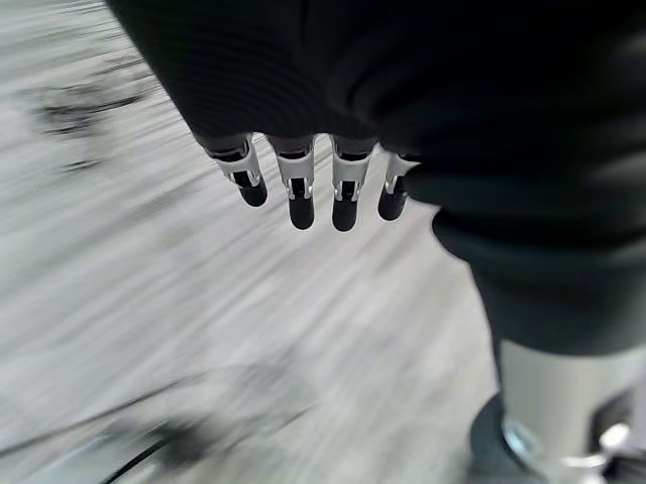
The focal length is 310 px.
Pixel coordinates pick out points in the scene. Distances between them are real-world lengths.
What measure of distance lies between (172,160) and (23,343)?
365 millimetres

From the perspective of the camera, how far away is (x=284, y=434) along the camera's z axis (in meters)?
0.538

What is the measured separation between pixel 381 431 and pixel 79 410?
0.495 meters

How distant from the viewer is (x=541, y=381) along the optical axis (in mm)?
123

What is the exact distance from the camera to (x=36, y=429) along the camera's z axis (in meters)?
0.406

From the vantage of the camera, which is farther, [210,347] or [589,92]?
[210,347]

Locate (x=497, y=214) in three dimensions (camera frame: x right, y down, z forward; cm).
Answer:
(3.7, -1.0, 7.1)

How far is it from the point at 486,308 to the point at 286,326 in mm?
516

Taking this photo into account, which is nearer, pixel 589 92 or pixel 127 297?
pixel 589 92

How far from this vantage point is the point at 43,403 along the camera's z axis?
41.7 cm

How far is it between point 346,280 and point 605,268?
62.0cm

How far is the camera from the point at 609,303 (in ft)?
0.278

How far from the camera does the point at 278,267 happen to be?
0.630 meters

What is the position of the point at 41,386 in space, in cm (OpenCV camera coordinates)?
(-38.6, 17.0, 42.2)

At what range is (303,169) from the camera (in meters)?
0.140

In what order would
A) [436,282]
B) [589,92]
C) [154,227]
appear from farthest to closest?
[436,282]
[154,227]
[589,92]

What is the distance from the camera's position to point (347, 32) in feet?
0.170

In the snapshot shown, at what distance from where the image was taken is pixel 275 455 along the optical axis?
20.51 inches

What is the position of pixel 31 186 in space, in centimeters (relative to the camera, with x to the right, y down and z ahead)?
(-46.4, -11.5, 49.0)

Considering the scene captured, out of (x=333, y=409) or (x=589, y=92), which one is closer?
(x=589, y=92)

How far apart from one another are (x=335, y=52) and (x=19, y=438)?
584 millimetres

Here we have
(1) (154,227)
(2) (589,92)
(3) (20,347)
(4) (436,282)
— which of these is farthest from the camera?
(4) (436,282)

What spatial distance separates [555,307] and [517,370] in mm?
49
